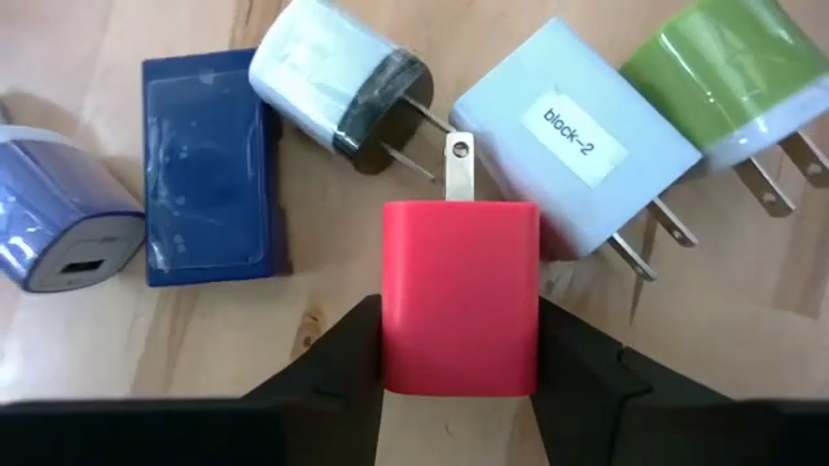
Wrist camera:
need width of the red block
No need to be exact. I'd estimate 3 cm.
How long does the dark blue box measure from end to end? No need to be exact. Best guess, 6 cm.
Kindly provide the distance between the red block seen at x=459, y=245 and the dark blue box seen at x=211, y=127. No need to be exact. Best guess: 7 cm.
